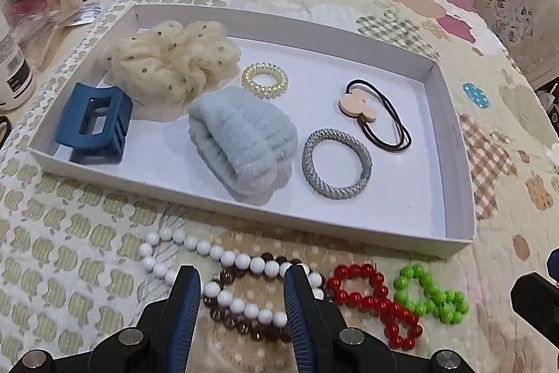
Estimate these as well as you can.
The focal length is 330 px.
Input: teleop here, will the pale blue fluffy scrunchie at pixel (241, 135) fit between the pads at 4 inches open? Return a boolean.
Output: True
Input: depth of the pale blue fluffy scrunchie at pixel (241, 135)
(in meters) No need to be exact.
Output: Approx. 0.20 meters.
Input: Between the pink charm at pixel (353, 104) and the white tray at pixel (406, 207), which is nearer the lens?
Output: The white tray.
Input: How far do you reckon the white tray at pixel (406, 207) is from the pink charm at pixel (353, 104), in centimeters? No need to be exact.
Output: Approx. 10 centimeters.
